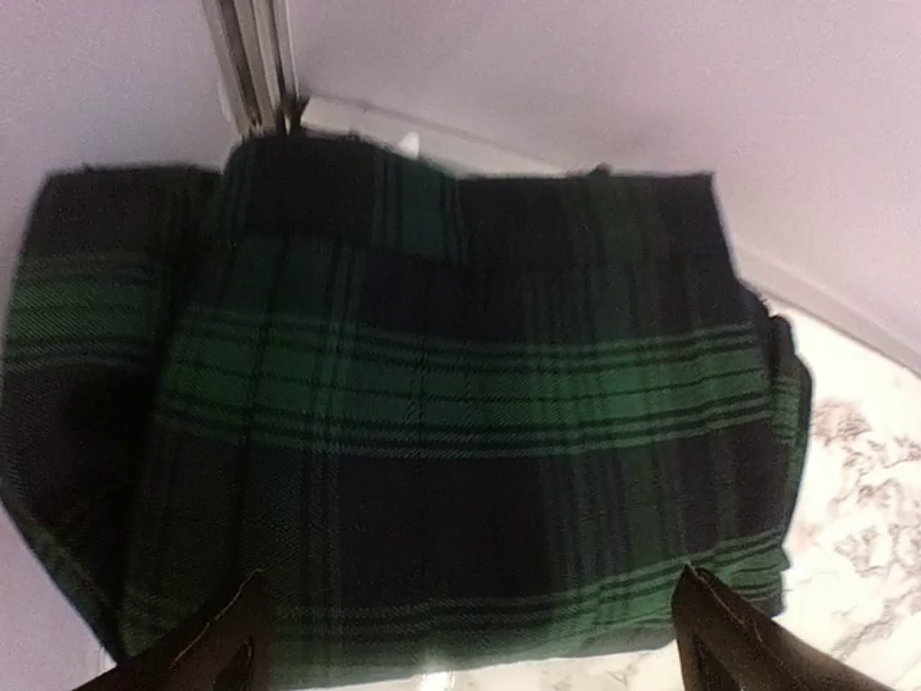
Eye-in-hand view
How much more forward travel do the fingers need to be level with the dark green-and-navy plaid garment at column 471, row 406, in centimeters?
7.1
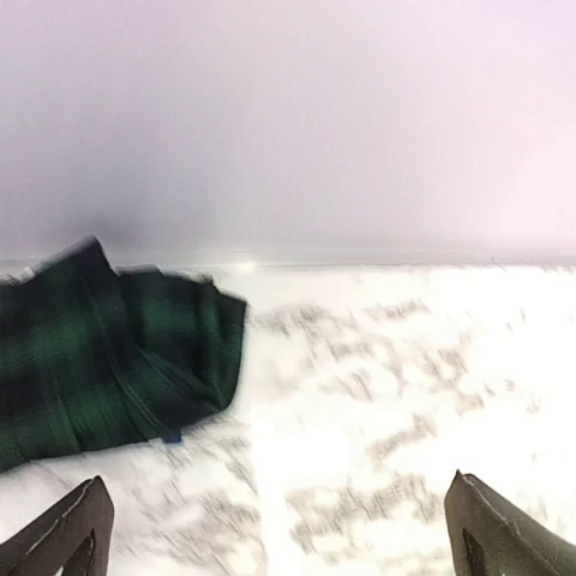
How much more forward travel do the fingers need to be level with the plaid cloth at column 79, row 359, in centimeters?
21.8
